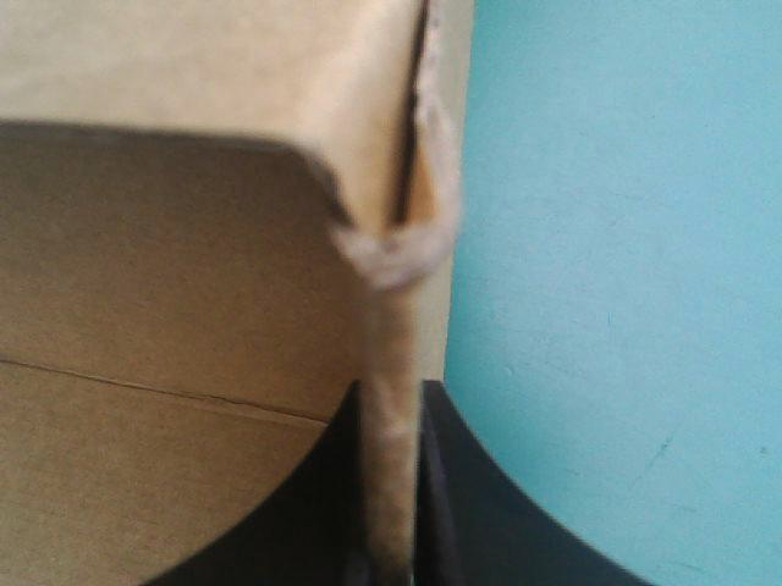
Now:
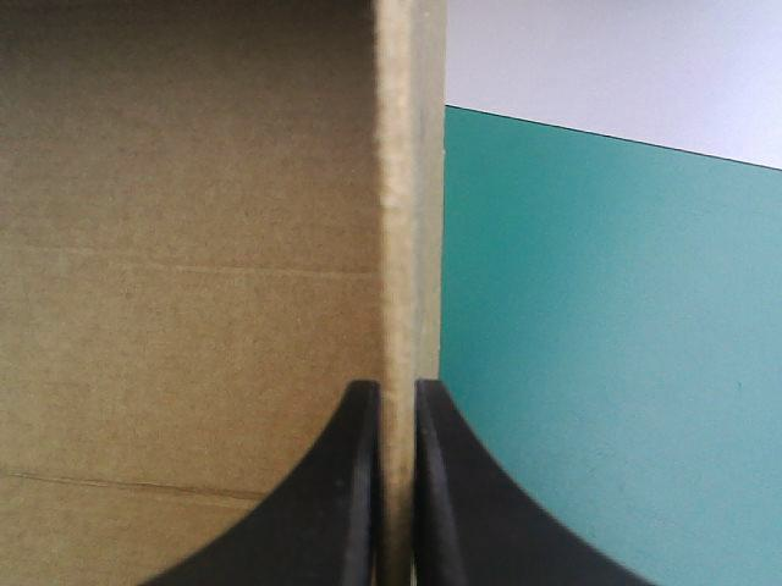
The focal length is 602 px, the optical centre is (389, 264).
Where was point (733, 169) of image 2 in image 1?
out of view
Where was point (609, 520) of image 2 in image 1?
[626, 314]
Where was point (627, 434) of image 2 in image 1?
[663, 175]
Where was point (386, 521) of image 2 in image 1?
moved
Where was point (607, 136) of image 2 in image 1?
out of view
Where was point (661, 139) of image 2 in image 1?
out of view
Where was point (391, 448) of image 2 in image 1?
moved
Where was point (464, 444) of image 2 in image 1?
on the gripper
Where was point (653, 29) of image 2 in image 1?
out of view
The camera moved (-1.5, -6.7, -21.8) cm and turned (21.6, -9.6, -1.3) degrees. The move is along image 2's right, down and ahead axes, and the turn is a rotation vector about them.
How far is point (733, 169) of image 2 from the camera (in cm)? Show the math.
Same point in image 1: out of view, so can't triangulate
Estimated depth ≈ 55.4 cm
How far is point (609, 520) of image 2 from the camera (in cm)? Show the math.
Same point in image 1: (626, 314)
Lens distortion: small
With the camera's turn undone = (626, 314) rotated by (-21.6, 9.6, 1.3) degrees = (787, 588)
Shift in x = 787 - 609 = 178 px
Pixels from centre = 787 - 389 = 398 px
Depth = (focal length * move right - pixels from centre * move ahead) / shift = (602 * (-1.5) - 398 * (-21.8)) / 178 = (-903 - (-8676.4)) / 178 = 7773.4 / 178 = 43.7 cm
